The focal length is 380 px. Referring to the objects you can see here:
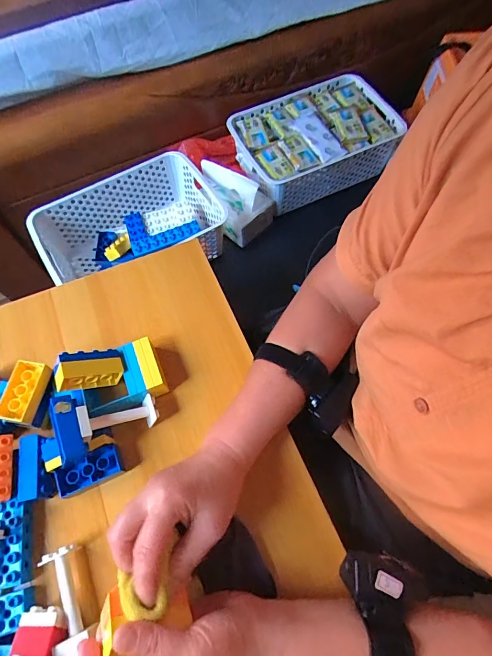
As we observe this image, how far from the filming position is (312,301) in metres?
0.428

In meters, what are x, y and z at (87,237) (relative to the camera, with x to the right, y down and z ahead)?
(-0.323, -0.183, 0.772)

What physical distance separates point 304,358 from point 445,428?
0.525 ft

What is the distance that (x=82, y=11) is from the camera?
0.679 meters

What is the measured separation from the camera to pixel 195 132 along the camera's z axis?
0.830 meters

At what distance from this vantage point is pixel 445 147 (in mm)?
252

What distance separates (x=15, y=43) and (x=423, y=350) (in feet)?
2.666

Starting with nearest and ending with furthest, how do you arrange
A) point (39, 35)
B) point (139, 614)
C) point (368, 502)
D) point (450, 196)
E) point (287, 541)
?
point (450, 196)
point (139, 614)
point (287, 541)
point (368, 502)
point (39, 35)

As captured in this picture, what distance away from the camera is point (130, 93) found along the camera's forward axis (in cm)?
73.6

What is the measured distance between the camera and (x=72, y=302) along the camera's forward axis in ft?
1.658

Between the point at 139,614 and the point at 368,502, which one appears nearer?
the point at 139,614

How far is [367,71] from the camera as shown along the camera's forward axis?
900mm

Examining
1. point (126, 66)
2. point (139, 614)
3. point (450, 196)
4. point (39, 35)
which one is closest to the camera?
point (450, 196)

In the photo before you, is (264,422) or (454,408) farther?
(264,422)

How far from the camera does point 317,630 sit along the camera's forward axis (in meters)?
0.307

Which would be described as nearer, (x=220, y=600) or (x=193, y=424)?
(x=220, y=600)

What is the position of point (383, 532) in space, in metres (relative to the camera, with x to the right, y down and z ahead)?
(0.146, 0.218, 0.406)

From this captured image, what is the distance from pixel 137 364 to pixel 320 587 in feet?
0.976

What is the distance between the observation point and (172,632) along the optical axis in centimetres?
27.6

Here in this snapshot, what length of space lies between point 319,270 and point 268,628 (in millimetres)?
345

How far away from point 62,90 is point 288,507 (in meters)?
0.813

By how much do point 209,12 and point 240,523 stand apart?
0.869 m

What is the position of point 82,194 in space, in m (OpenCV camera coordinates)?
(-0.306, -0.249, 0.710)
